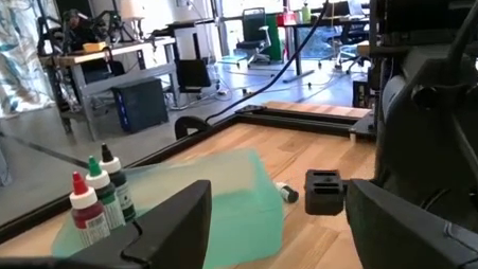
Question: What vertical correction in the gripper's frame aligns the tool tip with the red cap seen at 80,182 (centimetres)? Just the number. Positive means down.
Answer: 12.7

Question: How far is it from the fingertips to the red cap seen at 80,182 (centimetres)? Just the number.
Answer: 34.8

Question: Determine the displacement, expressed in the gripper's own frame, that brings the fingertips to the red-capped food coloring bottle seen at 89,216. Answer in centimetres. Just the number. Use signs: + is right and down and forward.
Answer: [-19.5, 16.4, 24.0]

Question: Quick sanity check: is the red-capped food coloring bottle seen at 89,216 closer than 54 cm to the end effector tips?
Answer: yes

